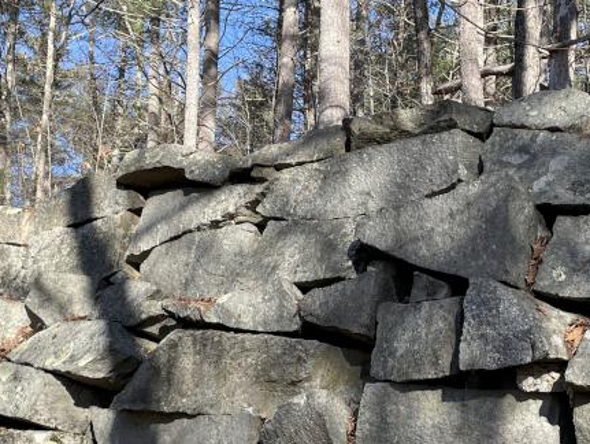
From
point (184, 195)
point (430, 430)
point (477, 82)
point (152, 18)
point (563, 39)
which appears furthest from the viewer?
point (152, 18)

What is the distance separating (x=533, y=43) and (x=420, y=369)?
18.8ft

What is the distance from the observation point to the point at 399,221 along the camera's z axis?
704 centimetres

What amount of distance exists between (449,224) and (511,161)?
780 mm

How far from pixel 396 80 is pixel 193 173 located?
46.4ft

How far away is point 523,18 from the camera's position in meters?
11.1

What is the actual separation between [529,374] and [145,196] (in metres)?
4.64

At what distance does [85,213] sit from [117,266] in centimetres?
88

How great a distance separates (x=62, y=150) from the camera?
28.4 meters

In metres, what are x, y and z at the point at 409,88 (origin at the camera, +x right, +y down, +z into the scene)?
(2.68, -3.06, 20.84)

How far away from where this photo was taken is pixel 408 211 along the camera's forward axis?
7046mm

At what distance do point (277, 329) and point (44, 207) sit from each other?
11.9 ft

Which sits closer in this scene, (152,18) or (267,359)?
(267,359)

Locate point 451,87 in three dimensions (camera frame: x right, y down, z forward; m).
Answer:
(1.88, -1.60, 10.81)

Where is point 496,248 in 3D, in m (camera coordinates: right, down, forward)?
(1.50, 0.21, 6.50)

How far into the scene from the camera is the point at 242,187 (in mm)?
8373

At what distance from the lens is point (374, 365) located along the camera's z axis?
6.66m

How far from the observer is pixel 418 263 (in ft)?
22.2

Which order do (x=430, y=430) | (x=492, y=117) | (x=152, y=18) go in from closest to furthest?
(x=430, y=430) → (x=492, y=117) → (x=152, y=18)

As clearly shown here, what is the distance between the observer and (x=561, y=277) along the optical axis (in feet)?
20.6

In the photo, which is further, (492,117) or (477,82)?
(477,82)

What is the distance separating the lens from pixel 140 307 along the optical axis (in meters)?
8.03

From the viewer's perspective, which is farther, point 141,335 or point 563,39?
point 563,39
